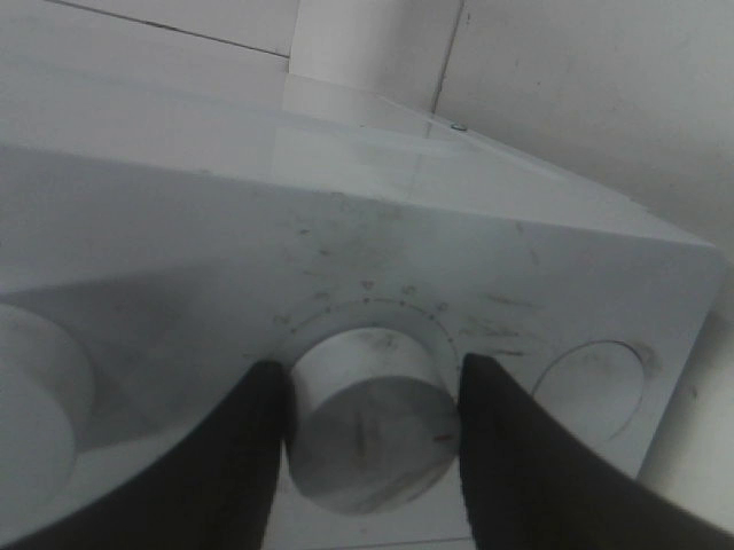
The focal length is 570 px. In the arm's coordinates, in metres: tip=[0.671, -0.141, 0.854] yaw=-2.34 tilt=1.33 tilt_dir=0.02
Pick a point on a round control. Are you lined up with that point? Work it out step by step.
Round control: at (34, 391)
Spot straight below the gripper: (367, 400)
Gap right in the picture ≈ 0.004 m
Gap up in the picture ≈ -0.002 m
Picture right, in the arm's axes = (cos(yaw), sin(yaw)) = (cos(-2.34), sin(-2.34)) = (-0.696, -0.718)
Picture up, in the arm's axes = (-sin(yaw), cos(yaw)) = (0.718, -0.696)
Move = gap right × picture right + gap up × picture up = 0.004 × (-0.696, -0.718) + (-0.002) × (0.718, -0.696) = (-0.004, -0.001) m
New position = tip + move = (0.671, -0.141) + (-0.004, -0.001) = (0.667, -0.142) m
Length of the move = √((-0.004)² + (-0.001)²) = 0.004 m
Lined up (within 0.02 m)? 0.004 < 0.02, so yes
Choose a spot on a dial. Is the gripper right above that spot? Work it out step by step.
Dial: at (369, 418)
Spot straight below the gripper: (367, 400)
Gap right in the picture ≈ 0.011 m
Gap up in the picture ≈ -0.006 m
Picture right, in the arm's axes = (cos(yaw), sin(yaw)) = (cos(-2.34), sin(-2.34)) = (-0.696, -0.718)
Picture up, in the arm's axes = (-sin(yaw), cos(yaw)) = (0.718, -0.696)
Move = gap right × picture right + gap up × picture up = 0.011 × (-0.696, -0.718) + (-0.006) × (0.718, -0.696) = (-0.012, -0.004) m
New position = tip + move = (0.671, -0.141) + (-0.012, -0.004) = (0.659, -0.145) m
Length of the move = √((-0.012)² + (-0.004)²) = 0.013 m
Lined up (within 0.02 m)? 0.013 < 0.02, so yes
